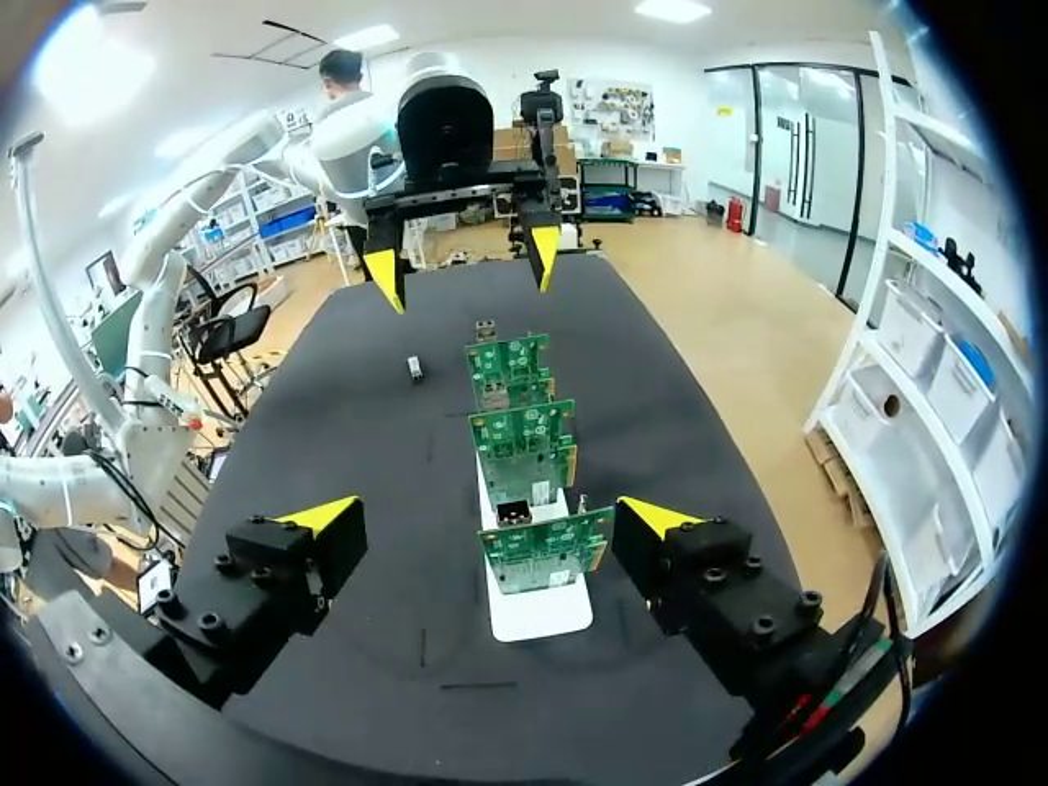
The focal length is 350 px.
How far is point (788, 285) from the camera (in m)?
2.131
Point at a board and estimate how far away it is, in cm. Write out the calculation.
Position in the image: (508, 372)
Endpoints: (472, 378), (543, 368)
Size in pixels = √((543 − 472)² + (378 − 368)²) = 72 px
Actual size ≈ 5.9 cm
Distance from the camera = focal length × actual size / size in pixels = 350 × 5.9 / 72 = 28.7 cm
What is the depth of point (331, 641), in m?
0.211
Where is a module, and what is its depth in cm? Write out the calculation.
Position in the image: (526, 442)
Endpoints: (481, 463), (577, 449)
Size in pixels = √((577 − 481)² + (463 − 449)²) = 97 px
Actual size ≈ 6.7 cm
Distance from the camera = focal length × actual size / size in pixels = 350 × 6.7 / 97 = 24.2 cm
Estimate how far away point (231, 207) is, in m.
3.102
